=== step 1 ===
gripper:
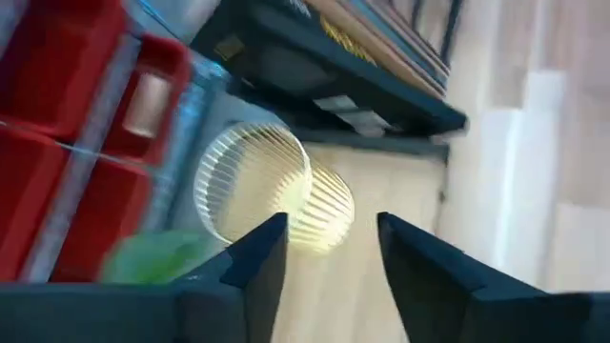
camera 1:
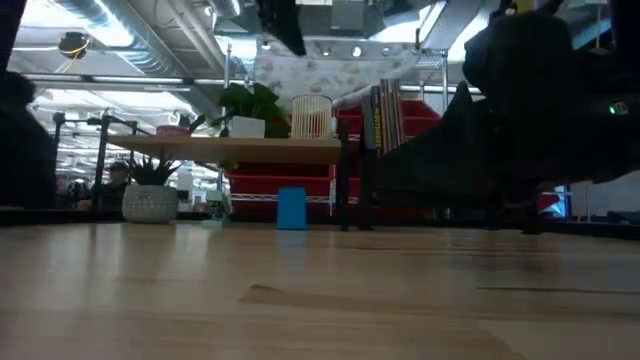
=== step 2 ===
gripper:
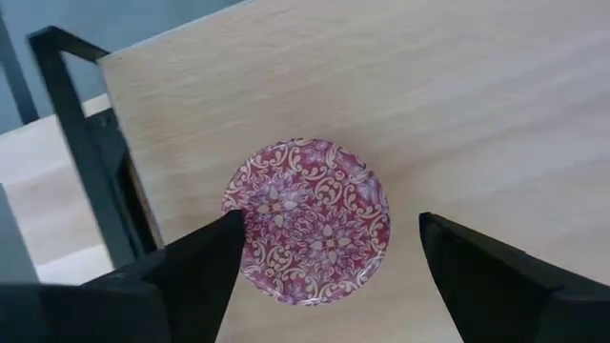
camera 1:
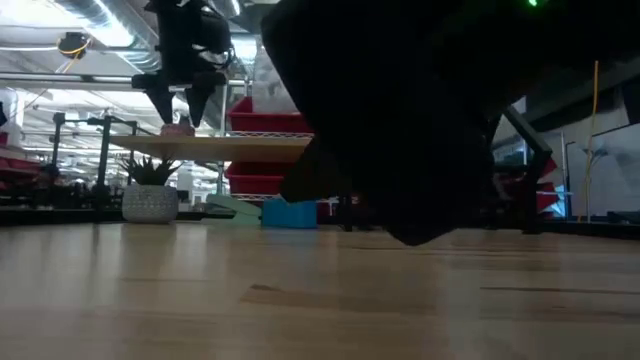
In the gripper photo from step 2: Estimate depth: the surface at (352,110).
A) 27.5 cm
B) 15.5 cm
A) 27.5 cm

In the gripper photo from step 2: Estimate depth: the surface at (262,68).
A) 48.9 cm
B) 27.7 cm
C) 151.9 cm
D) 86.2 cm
B) 27.7 cm

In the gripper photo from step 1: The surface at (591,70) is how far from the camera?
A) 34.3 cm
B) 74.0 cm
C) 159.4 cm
A) 34.3 cm

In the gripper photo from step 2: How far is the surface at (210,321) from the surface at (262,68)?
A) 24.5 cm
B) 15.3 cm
A) 24.5 cm

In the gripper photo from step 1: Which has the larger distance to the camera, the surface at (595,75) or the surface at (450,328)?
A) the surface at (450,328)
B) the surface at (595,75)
B) the surface at (595,75)

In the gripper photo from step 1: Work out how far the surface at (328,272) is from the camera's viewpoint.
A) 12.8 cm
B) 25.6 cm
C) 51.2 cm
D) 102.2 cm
B) 25.6 cm

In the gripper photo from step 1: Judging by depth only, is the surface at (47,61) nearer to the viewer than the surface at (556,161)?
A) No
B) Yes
A) No

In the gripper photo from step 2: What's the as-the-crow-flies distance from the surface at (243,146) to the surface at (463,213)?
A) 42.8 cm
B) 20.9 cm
B) 20.9 cm

